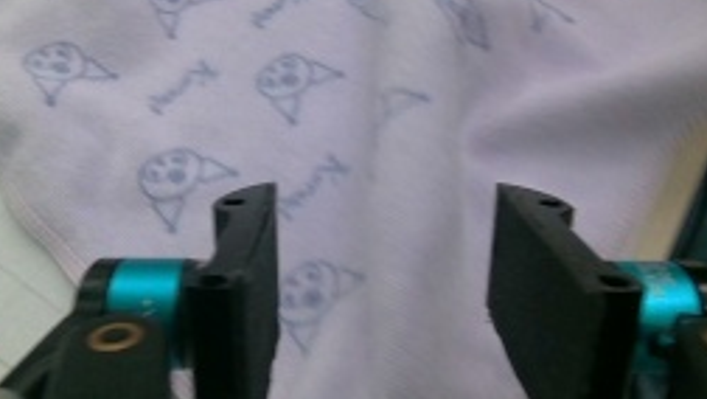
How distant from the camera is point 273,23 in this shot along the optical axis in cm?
22.8

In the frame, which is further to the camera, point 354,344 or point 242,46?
point 242,46

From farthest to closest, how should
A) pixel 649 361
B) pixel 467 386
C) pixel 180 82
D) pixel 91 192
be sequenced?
pixel 180 82
pixel 91 192
pixel 467 386
pixel 649 361

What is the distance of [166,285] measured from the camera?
0.080 m

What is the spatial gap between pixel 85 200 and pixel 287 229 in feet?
0.214

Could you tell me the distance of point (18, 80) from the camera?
0.693 ft

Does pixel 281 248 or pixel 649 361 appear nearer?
pixel 649 361

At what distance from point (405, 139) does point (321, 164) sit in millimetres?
29

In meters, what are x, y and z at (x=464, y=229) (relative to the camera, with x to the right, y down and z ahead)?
(0.034, 0.009, 0.190)

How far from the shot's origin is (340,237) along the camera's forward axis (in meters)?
0.187

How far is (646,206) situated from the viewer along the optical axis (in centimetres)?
19.8

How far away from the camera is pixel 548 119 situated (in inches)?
8.18

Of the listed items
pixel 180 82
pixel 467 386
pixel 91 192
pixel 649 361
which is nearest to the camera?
pixel 649 361

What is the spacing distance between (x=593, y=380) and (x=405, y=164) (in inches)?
4.69

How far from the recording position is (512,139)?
0.677 ft

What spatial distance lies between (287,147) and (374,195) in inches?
1.40

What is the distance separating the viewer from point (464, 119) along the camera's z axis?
0.207 metres

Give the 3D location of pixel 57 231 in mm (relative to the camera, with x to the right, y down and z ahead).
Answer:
(-92, 10, 184)

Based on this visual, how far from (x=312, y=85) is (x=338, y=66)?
1.3 centimetres

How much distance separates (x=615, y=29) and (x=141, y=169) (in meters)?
0.179

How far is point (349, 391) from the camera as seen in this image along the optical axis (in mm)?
165

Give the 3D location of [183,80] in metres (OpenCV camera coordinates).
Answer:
(-0.060, -0.042, 0.214)

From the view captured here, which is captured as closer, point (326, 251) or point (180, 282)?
point (180, 282)
